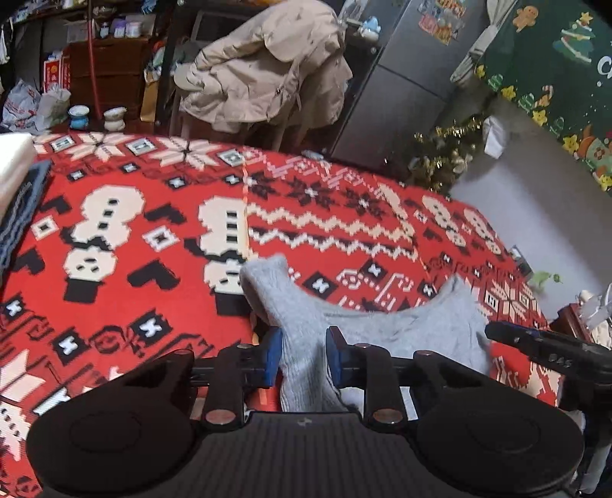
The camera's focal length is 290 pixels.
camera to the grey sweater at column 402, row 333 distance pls Approximately 9.0 inches
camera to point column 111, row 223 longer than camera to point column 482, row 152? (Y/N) N
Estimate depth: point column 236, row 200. Approximately 11.1 inches
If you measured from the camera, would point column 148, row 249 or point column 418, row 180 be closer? Point column 148, row 249
